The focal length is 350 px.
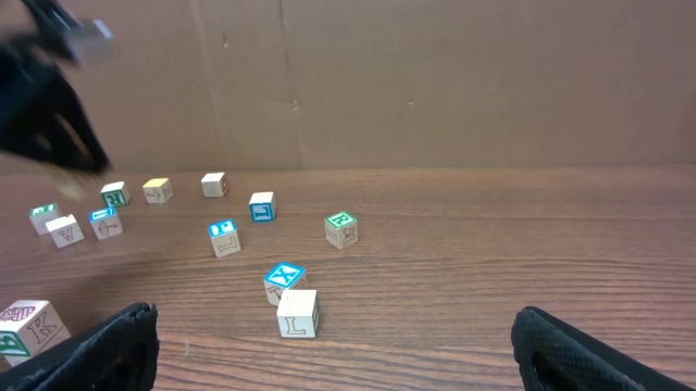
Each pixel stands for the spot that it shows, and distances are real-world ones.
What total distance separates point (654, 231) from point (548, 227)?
0.370ft

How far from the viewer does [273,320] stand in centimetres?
32.7

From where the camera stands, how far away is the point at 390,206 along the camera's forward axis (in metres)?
0.500

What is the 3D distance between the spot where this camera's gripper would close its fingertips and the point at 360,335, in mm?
229

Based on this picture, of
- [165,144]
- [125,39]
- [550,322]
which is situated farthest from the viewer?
[165,144]

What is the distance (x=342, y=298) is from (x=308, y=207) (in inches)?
7.55

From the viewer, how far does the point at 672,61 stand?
0.501 meters

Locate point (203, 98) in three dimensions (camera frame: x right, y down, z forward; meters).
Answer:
(-0.246, -0.167, 0.612)

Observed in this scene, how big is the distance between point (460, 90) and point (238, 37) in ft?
1.185

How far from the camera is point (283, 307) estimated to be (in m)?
0.302

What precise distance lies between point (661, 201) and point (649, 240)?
0.112m

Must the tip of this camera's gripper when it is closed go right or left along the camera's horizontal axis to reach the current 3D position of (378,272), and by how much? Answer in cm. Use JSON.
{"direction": "right", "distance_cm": 3.7}

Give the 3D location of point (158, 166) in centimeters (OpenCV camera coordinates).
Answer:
(-36.9, -5.4, 69.3)

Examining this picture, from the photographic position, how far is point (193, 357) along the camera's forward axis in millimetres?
296

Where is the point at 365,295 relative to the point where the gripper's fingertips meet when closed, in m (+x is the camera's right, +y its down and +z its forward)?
(0.021, 0.066, 0.254)

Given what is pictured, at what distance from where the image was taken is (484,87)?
0.547 metres

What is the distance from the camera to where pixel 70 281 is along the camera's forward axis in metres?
0.399

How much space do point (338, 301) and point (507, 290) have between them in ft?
0.537

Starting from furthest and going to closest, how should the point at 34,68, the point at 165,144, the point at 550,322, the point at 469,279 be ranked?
the point at 165,144, the point at 469,279, the point at 34,68, the point at 550,322

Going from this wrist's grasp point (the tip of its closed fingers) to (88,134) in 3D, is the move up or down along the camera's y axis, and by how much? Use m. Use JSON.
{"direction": "up", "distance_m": 0.086}

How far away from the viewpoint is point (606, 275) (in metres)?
0.349

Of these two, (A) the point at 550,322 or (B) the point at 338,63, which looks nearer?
(A) the point at 550,322

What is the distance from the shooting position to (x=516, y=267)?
14.55 inches

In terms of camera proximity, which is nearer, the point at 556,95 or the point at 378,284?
the point at 378,284

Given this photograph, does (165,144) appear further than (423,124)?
Yes

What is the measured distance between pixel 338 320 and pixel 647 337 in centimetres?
25.4

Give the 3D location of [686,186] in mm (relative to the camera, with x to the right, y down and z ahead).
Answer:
(485, -11, 497)
